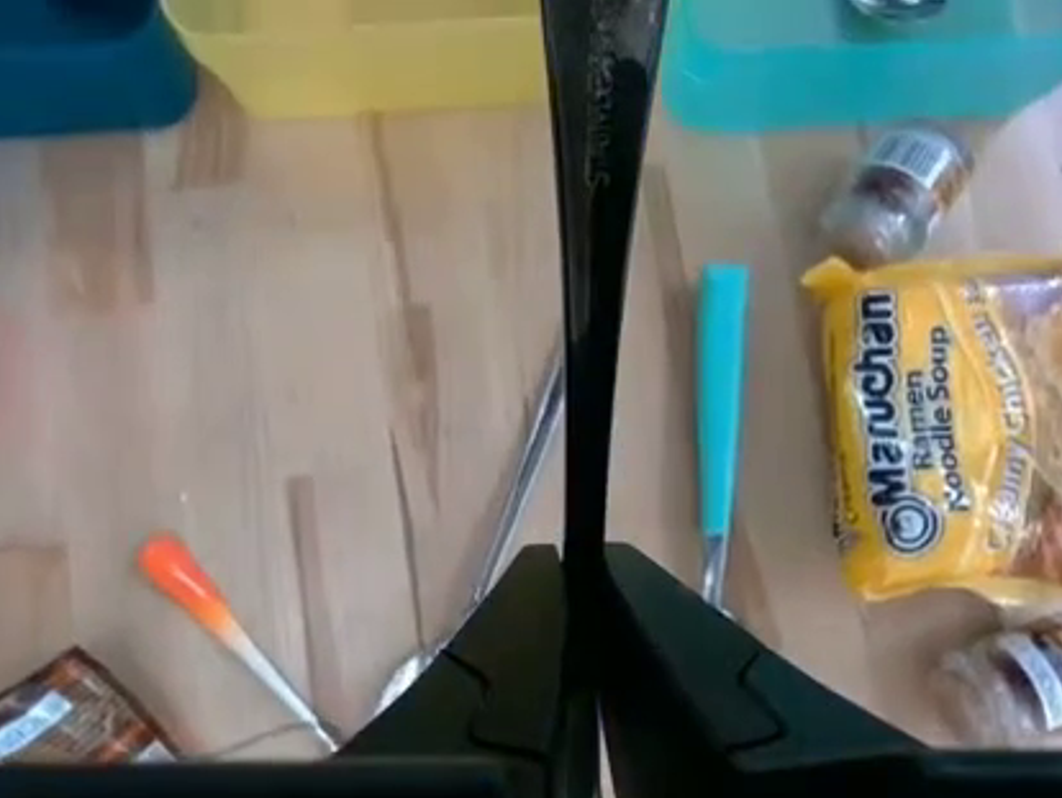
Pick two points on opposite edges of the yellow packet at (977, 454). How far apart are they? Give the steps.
Physical span ≈ 12.8 cm
Edge pixels: (952, 262), (997, 601)
Span in pixels = √((997 - 952)² + (601 - 262)²) = 342 px
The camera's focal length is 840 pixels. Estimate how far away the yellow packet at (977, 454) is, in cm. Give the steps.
Distance = focal length × physical span / span in pixels = 840 × 12.8 / 342 = 31.4 cm
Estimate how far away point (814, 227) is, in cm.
35.9
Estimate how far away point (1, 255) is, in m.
0.34
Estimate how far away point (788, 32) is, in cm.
37.2
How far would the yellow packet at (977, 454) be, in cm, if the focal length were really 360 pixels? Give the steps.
Distance = focal length × physical span / span in pixels = 360 × 12.8 / 342 = 13.5 cm
